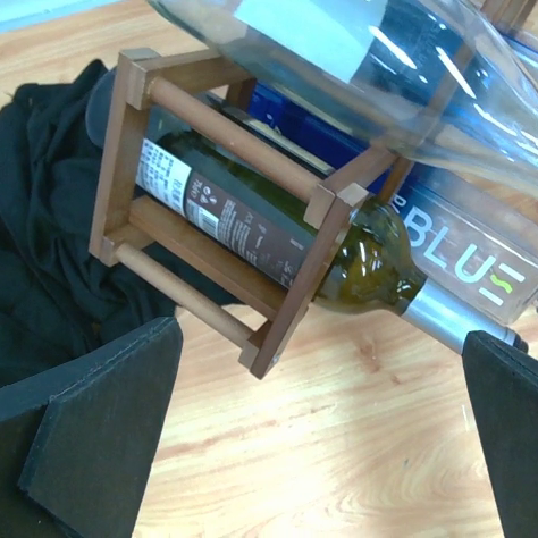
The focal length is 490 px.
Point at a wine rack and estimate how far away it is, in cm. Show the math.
Position in the image: (161, 81)
Opposite edges: (110, 115), (327, 265)
Size in the image = sqrt((327 - 110)**2 + (265 - 115)**2) = 264 px
Actual size ~ 12.9 cm
Depth = focal length * actual size / size in the image = 490 * 12.9 / 264 = 23.9 cm
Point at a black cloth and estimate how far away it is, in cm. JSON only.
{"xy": [3, 302], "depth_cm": 40.1}
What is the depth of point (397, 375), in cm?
42.6
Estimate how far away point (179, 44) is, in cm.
49.5
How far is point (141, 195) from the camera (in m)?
0.308
